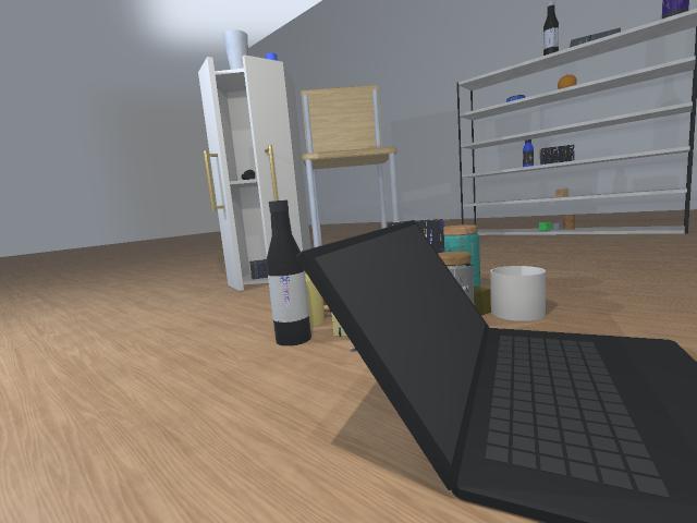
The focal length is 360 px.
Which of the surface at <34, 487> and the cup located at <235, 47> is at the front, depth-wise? The surface at <34, 487>.
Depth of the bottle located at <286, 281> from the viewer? 22 inches.
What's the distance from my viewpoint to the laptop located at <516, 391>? 14 inches.
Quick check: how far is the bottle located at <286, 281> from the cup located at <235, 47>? 32 inches.
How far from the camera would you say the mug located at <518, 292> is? 23 inches.
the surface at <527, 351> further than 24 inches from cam Nope.
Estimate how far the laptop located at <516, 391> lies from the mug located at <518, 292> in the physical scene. 10 inches.
